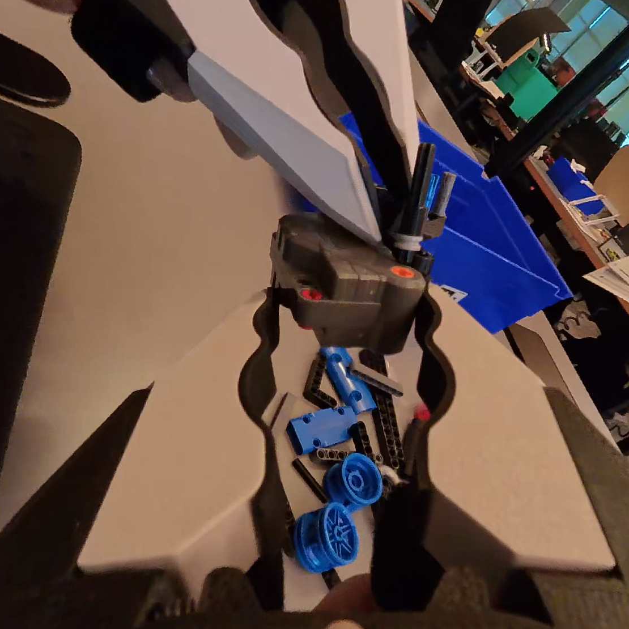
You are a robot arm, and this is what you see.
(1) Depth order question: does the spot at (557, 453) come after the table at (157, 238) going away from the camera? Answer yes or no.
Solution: No
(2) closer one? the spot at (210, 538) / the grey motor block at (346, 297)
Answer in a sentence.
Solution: The spot at (210, 538) is closer.
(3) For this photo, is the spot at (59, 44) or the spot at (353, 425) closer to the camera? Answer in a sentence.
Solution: The closer one is the spot at (353, 425).
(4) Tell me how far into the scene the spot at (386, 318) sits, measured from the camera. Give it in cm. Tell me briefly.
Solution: Looks like 12.2 cm.
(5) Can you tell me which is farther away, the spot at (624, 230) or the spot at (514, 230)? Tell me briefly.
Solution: the spot at (624, 230)
